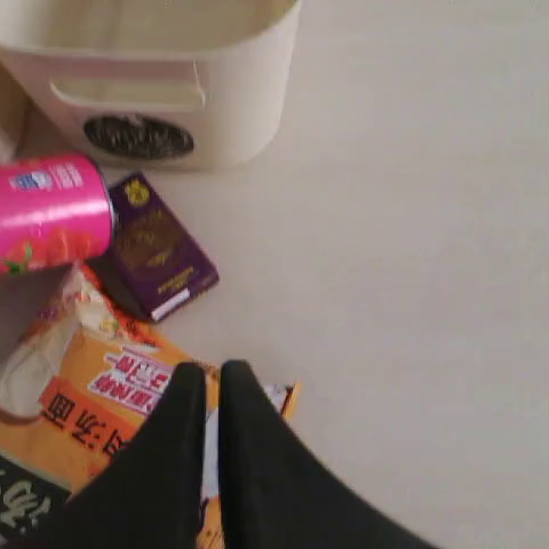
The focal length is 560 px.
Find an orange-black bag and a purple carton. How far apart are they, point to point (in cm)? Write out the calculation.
Orange-black bag: at (70, 424), depth ≈ 29.8 cm
Purple carton: at (156, 247), depth ≈ 34.5 cm
Difference in the image plane ≈ 10.2 cm
Depth difference = 34.5 - 29.8 = 4.7 cm
Straight-line distance = sqrt(difference in the image plane^2 + depth difference^2) = sqrt(10.2^2 + 4.7^2) = 11.2 cm
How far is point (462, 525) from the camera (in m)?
0.305
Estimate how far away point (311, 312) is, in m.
0.353
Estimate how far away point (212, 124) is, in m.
0.321
